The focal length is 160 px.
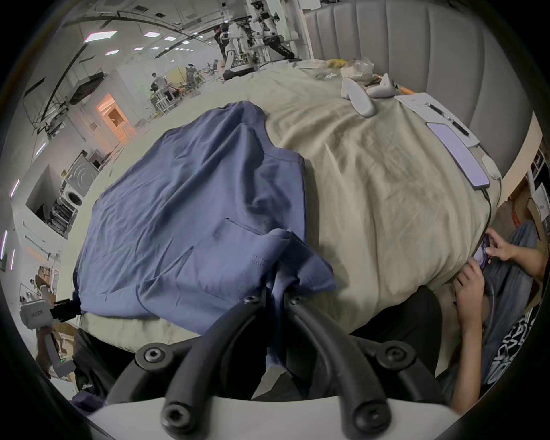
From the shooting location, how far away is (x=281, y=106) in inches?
11.96

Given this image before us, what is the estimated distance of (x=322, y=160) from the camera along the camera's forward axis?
0.192 meters

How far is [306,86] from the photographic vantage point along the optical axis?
1.148 ft

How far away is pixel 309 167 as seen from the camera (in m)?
0.190

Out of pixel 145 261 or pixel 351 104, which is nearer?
pixel 145 261

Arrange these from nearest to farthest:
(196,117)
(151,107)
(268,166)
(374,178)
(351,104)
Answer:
1. (374,178)
2. (268,166)
3. (351,104)
4. (196,117)
5. (151,107)

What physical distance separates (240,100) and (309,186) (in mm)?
413

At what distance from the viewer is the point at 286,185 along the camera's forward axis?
0.570ft

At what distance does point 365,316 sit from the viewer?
101mm

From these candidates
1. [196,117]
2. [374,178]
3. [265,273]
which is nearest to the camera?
[265,273]

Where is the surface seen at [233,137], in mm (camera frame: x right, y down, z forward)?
(-71, -143, 251)

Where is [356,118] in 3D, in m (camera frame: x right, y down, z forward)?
(0.145, -0.181, 0.229)

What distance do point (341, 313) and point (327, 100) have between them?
38.8 centimetres

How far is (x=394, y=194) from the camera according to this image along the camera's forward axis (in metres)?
0.145

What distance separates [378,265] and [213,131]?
338mm

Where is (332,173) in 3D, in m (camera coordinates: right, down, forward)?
(0.066, -0.054, 0.177)

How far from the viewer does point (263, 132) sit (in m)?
0.253

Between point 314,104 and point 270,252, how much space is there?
333 mm

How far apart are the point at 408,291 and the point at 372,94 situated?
1.354 feet

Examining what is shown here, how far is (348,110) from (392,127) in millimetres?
95

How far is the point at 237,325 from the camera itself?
0.208 feet

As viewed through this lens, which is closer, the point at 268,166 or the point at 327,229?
the point at 327,229

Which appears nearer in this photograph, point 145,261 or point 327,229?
point 327,229
